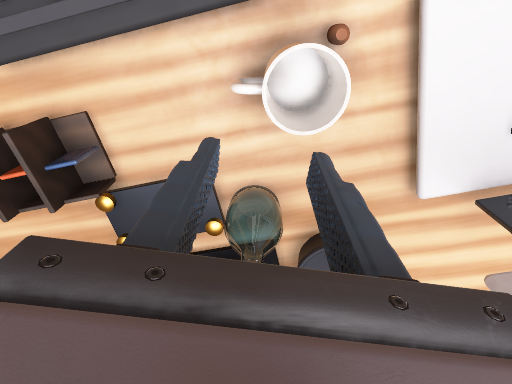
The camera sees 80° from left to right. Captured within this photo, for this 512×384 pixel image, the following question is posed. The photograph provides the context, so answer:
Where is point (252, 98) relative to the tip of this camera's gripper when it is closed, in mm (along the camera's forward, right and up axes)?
(200, -10, 104)

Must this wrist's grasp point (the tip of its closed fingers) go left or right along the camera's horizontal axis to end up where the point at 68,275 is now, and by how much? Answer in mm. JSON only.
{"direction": "left", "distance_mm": 47}

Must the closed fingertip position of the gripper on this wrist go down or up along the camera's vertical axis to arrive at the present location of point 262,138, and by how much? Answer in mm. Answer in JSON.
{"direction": "up", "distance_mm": 55}

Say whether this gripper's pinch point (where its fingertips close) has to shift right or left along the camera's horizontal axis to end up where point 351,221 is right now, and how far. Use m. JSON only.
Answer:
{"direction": "right", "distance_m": 0.034}

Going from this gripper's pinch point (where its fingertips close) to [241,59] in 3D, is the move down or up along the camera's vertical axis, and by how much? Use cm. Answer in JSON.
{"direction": "up", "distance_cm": 14.7}

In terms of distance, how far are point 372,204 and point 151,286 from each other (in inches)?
18.03

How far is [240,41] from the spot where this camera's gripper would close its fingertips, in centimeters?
23.8

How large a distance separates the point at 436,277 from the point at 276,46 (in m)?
0.473

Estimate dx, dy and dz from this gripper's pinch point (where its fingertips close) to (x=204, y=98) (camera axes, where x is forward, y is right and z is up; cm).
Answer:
(20.2, -7.5, 10.5)

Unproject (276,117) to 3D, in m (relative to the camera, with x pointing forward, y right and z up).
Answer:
(0.336, 0.023, 0.082)

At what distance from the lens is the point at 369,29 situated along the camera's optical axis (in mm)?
368

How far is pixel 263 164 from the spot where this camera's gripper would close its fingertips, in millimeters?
244

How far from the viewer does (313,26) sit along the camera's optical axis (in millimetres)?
367

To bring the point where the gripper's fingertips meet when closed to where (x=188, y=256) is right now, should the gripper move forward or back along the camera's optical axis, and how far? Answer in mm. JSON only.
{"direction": "back", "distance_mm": 129}

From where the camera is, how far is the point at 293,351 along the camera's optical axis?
0.058m

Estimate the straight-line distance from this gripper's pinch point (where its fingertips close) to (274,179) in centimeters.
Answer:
25.5

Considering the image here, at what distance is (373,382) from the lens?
54 millimetres

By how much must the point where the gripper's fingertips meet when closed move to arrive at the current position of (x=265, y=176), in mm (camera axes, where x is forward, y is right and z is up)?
(252, 9, 3)

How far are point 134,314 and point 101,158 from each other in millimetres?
436

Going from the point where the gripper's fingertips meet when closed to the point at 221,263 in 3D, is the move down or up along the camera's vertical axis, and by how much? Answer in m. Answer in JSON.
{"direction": "down", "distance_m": 0.039}
